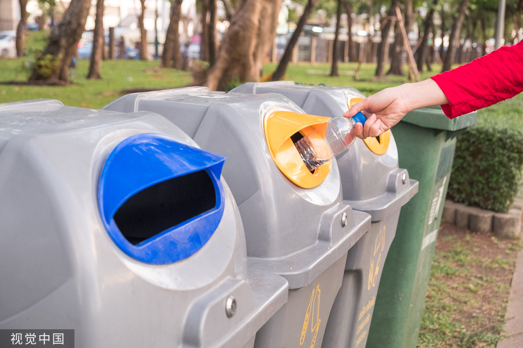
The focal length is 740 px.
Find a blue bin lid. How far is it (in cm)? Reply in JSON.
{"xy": [147, 173], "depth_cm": 167.0}
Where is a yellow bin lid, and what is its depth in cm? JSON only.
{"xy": [287, 148], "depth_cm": 216.6}
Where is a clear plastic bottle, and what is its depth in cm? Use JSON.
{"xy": [328, 140], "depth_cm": 252.9}
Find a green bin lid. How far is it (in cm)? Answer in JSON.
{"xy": [439, 119], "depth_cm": 283.9}
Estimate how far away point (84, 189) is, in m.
1.587
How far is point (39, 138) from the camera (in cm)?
159.6
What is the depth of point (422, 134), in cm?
291.8
